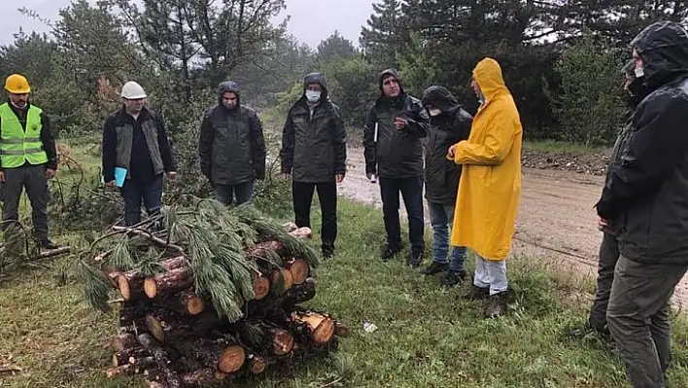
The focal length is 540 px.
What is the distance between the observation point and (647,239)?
8.51 ft

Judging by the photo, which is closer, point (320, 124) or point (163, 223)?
point (163, 223)

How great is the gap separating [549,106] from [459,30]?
3.90 m

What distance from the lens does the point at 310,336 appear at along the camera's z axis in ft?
11.4

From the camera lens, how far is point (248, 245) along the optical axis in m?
3.42

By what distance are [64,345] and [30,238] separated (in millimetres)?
2401

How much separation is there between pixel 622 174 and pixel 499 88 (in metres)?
1.52

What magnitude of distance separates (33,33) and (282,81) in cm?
2488

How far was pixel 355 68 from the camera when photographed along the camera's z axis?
85.9ft

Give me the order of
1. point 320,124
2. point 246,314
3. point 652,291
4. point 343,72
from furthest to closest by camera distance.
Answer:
point 343,72 → point 320,124 → point 246,314 → point 652,291

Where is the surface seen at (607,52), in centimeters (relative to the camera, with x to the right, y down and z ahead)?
(696, -372, 1435)

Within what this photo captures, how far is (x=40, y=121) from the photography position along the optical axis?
5879mm

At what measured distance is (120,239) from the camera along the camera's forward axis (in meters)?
3.52

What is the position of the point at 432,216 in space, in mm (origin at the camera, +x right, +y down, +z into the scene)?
(812, 204, 4973)

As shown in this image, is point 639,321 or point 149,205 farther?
point 149,205

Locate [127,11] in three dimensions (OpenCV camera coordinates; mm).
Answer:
(-4252, -3593, 10703)

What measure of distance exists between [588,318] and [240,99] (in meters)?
3.82

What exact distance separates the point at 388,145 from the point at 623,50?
1319 centimetres

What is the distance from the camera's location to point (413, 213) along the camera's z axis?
5.38m

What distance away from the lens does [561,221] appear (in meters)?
8.38

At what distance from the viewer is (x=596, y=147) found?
15.0 metres

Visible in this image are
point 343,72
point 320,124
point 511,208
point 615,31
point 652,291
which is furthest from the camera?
point 343,72

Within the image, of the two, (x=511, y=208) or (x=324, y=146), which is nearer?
(x=511, y=208)
